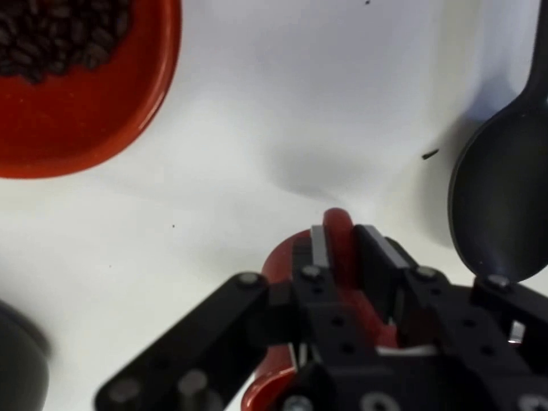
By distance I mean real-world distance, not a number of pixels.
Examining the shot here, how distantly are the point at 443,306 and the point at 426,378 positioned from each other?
0.022 m

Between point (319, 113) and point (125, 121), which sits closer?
point (125, 121)

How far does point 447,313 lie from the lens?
103mm

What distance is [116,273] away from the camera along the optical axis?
328 millimetres

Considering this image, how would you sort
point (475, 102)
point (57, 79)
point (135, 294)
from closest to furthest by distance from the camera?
1. point (57, 79)
2. point (475, 102)
3. point (135, 294)

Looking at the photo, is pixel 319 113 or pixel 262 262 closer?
pixel 319 113

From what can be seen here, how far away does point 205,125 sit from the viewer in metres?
0.237

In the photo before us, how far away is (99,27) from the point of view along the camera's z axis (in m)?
0.186

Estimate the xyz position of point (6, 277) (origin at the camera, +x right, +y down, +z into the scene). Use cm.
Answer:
(-21.5, 5.8, 33.1)

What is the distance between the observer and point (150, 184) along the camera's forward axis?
10.50 inches

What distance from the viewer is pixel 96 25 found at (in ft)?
0.613

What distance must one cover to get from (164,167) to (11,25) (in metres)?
0.104

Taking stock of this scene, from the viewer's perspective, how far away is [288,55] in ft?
0.690

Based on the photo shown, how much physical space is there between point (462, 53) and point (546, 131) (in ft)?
0.193

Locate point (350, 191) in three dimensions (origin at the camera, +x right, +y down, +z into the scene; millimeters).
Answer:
(49, -9, 272)

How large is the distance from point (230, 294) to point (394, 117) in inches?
6.42

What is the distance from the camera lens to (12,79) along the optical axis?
20.3 centimetres

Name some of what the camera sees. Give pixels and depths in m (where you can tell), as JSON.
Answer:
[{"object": "red cup", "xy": [278, 264]}, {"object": "black serving spoon", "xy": [521, 182], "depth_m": 0.230}]
